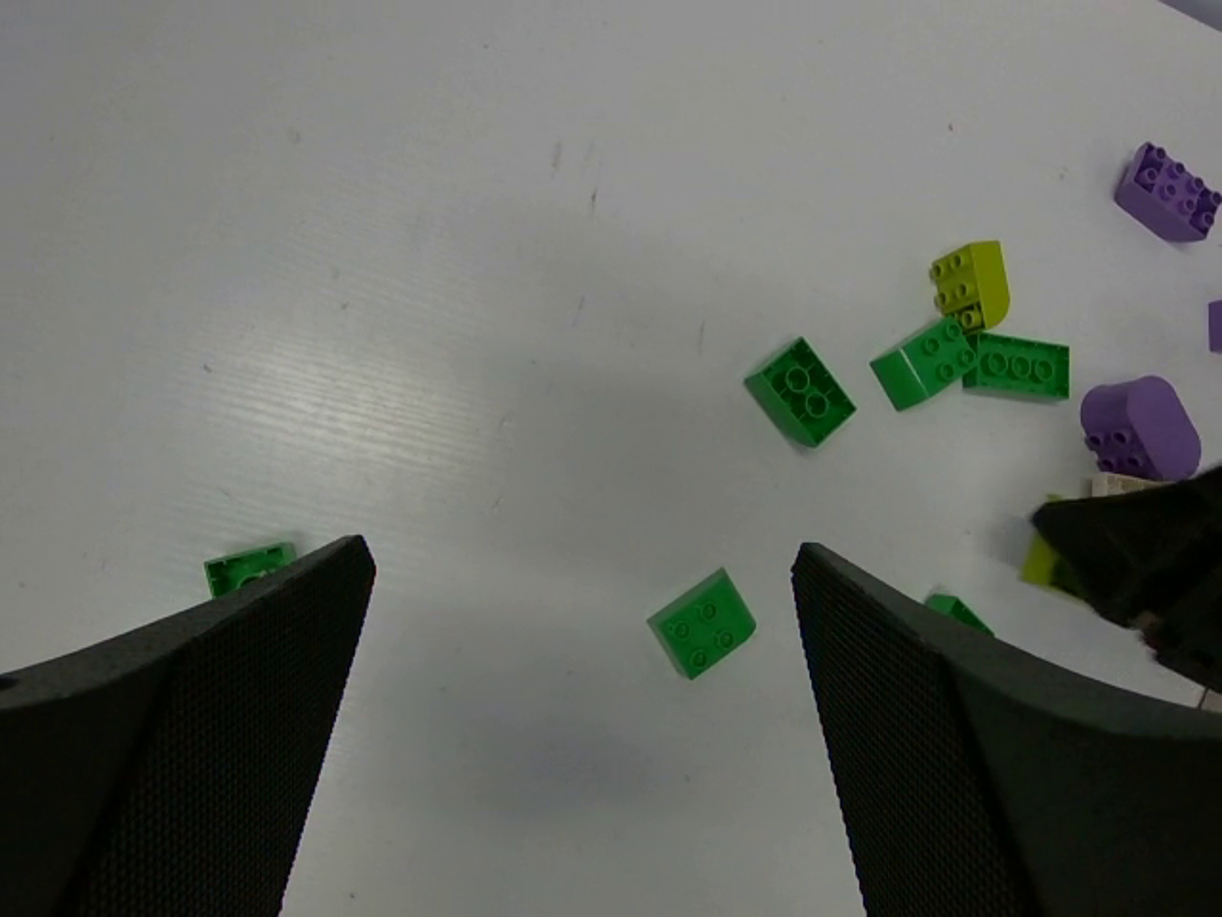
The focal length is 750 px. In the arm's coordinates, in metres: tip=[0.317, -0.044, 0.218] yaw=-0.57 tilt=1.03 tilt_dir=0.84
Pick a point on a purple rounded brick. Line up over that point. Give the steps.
Purple rounded brick: pixel (1140, 426)
Spot straight below the gripper: (488, 555)
Offset right in the image: about 0.353 m
Offset up in the image: about 0.073 m
Image right, in the arm's axes = (cos(yaw), sin(yaw)) = (cos(-0.57), sin(-0.57)) = (0.842, -0.540)
Image up, in the arm's axes = (-sin(yaw), cos(yaw)) = (0.540, 0.842)
Move = offset right * image right + offset up * image up = 0.353 * (0.842, -0.540) + 0.073 * (0.540, 0.842) = (0.337, -0.129) m
New position = tip + move = (0.317, -0.044) + (0.337, -0.129) = (0.654, -0.173) m
Length of the move = sqrt(0.337^2 + (-0.129)^2) = 0.361 m
Already lined up (within 0.02 m)? 0.361 >= 0.02, so no
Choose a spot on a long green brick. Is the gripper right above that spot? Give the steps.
Long green brick: pixel (1014, 365)
Spot straight below the gripper: (488, 555)
Offset right in the image: about 0.286 m
Offset up in the image: about 0.107 m
Image right, in the arm's axes = (cos(yaw), sin(yaw)) = (cos(-0.57), sin(-0.57)) = (0.842, -0.540)
Image up, in the arm's axes = (-sin(yaw), cos(yaw)) = (0.540, 0.842)
Move = offset right * image right + offset up * image up = 0.286 * (0.842, -0.540) + 0.107 * (0.540, 0.842) = (0.299, -0.064) m
New position = tip + move = (0.317, -0.044) + (0.299, -0.064) = (0.616, -0.108) m
Length of the move = sqrt(0.299^2 + (-0.064)^2) = 0.306 m
Lined up (within 0.02 m)? 0.306 >= 0.02, so no
